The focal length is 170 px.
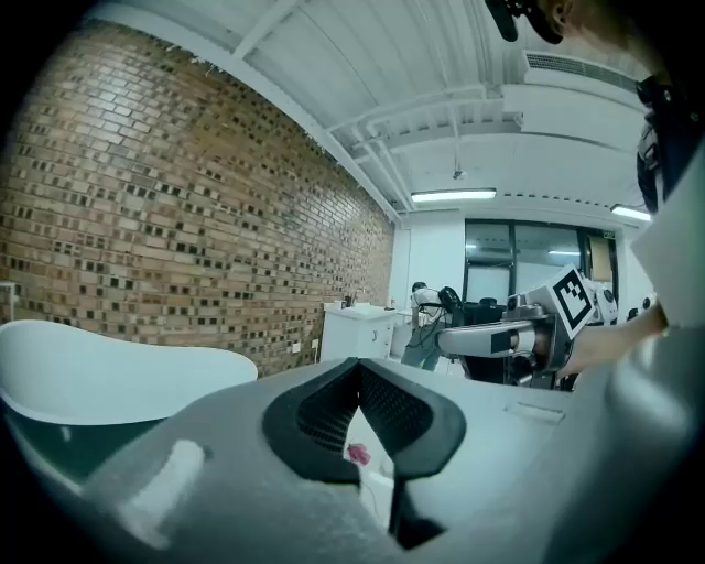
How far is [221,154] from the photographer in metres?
0.76

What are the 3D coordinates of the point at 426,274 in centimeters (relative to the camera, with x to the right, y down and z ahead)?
(133.2, -6.2, 298.6)

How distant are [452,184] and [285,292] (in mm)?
2902

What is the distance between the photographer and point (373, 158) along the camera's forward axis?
1758 mm

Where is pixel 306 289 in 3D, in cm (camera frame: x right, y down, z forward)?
(-46.5, 10.5, 154.3)

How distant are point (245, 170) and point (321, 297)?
1.32 m

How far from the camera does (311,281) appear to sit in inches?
62.16

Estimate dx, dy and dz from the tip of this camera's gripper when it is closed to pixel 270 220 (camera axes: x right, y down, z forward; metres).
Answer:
(-0.661, -0.493, 1.048)

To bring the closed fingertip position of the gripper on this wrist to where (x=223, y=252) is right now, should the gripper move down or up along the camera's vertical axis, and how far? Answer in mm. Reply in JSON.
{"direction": "up", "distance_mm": 215}

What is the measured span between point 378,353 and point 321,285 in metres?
1.09

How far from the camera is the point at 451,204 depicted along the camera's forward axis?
8.874 feet

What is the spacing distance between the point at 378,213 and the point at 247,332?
8.238ft

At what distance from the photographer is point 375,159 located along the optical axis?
5.815ft

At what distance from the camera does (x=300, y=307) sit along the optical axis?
1486 mm

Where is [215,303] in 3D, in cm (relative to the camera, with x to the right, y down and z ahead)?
(-89.3, 16.2, 87.1)

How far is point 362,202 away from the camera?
2252mm

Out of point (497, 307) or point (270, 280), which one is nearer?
point (270, 280)

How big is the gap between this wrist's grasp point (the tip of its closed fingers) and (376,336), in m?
1.85

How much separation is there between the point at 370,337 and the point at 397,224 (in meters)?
2.50

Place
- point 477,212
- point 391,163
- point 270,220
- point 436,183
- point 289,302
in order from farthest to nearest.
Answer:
point 477,212
point 436,183
point 391,163
point 289,302
point 270,220

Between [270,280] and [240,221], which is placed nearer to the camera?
[240,221]

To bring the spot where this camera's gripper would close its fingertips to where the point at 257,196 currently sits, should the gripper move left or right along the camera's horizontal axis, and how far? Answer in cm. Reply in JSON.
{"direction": "left", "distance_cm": 72.3}

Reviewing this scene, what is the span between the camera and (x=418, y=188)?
2.62 meters

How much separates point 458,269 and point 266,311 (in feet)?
9.84

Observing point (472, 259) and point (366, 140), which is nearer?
point (366, 140)

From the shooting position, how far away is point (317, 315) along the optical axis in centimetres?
168.9

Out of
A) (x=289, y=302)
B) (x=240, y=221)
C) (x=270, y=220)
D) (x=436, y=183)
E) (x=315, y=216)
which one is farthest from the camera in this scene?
(x=436, y=183)
